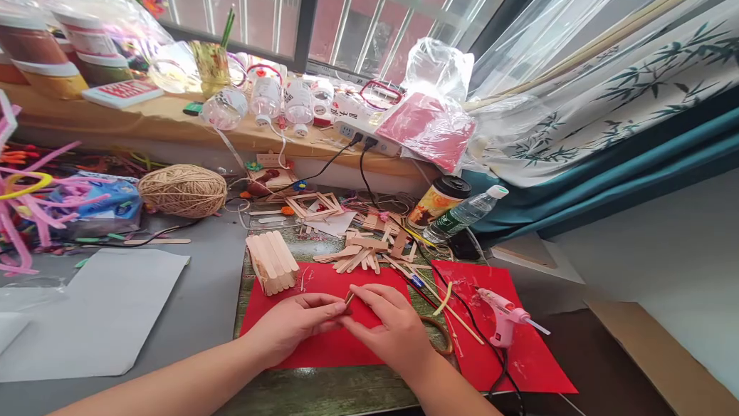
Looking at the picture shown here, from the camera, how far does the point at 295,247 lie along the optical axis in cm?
43.9

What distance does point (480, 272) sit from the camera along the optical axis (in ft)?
1.83

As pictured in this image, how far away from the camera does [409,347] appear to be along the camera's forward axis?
25.1cm

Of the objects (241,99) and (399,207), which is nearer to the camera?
(241,99)

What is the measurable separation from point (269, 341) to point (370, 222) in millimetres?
377

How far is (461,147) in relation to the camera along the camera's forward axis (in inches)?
23.70

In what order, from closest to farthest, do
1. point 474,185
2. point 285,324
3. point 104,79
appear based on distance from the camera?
point 285,324
point 104,79
point 474,185

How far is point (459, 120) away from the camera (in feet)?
2.21

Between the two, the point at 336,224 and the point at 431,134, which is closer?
the point at 336,224

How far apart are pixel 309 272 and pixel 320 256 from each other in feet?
0.15

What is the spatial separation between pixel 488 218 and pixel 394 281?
1.342 feet

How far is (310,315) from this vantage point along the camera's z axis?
0.27 meters

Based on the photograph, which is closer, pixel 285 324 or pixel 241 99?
pixel 285 324

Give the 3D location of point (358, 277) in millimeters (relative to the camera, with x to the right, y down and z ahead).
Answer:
(-23, 185, 435)

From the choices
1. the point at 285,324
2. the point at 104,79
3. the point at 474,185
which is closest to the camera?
the point at 285,324

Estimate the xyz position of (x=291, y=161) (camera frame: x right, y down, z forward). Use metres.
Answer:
(-0.187, -0.144, 0.531)

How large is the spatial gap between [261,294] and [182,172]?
29.8 centimetres

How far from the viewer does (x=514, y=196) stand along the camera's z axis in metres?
0.68

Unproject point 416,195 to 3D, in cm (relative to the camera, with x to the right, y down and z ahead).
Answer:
(14.0, -4.5, 72.1)

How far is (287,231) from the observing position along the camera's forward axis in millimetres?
464

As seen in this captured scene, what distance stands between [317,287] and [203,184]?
1.015ft

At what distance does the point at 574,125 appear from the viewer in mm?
574

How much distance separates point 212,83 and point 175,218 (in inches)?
14.99
